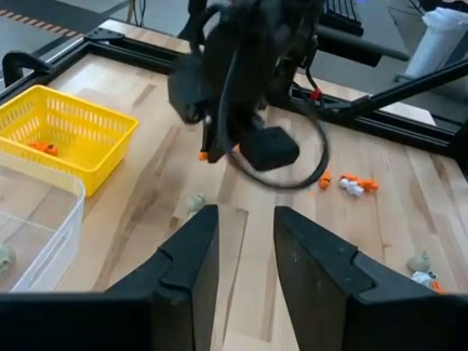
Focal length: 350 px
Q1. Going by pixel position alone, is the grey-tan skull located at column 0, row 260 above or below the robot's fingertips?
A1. In the picture, the grey-tan skull located at column 0, row 260 is below the robot's fingertips.

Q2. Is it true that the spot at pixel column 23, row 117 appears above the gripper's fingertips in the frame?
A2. Yes.

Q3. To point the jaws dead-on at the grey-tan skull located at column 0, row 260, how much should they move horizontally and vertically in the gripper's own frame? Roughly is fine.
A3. Shift 20 centimetres left and 13 centimetres down.

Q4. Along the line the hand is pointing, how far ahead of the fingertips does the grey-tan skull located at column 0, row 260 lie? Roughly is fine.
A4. Looks like 16 centimetres.

